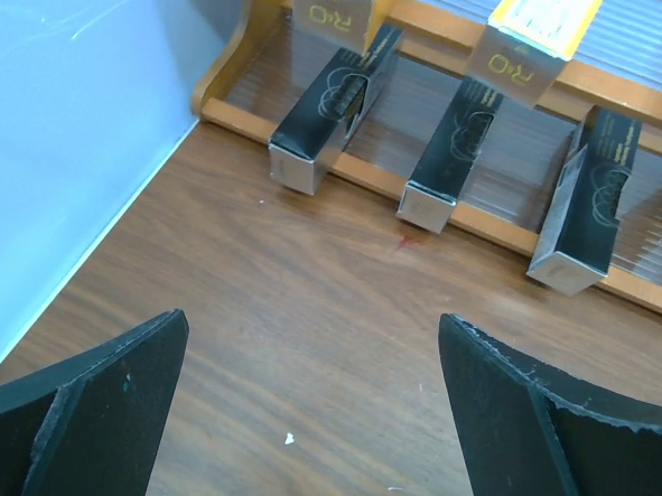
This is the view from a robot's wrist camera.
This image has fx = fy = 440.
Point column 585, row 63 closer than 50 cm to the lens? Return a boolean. True
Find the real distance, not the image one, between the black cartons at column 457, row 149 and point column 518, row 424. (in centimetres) Taking depth into account, the black cartons at column 457, row 149 and point column 518, row 424 are 29.8 cm apart.
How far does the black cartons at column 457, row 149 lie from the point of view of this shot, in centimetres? The camera depth at the black cartons at column 457, row 149 is 35.4 cm.
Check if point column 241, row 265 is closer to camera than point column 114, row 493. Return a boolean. False
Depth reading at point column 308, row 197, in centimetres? Looking through the camera, point column 308, row 197 is about 40.8 cm away.
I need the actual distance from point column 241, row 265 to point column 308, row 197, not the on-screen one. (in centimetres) A string stretched from point column 241, row 265 to point column 308, row 197 would measure 9.0 cm.
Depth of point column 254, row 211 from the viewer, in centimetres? From the lens, point column 254, row 211 is about 39.9 cm away.
